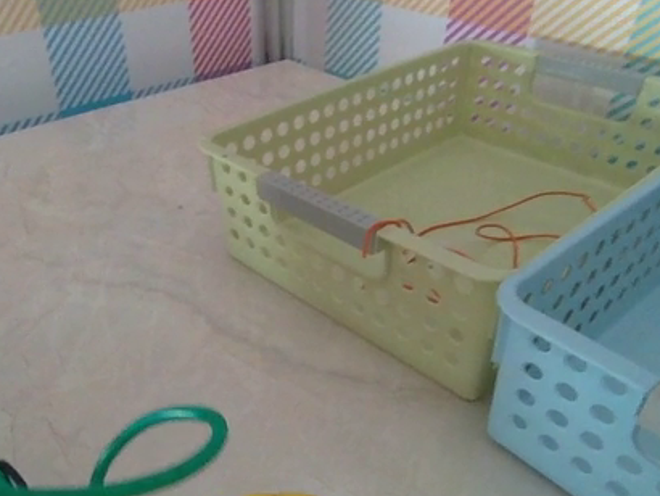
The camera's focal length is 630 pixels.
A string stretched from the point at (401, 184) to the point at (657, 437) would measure 30.9 centimetres.
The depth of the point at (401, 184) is 50.0 centimetres.
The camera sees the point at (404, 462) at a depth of 28.1 centimetres.
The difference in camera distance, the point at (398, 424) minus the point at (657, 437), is 8.3 centimetres.
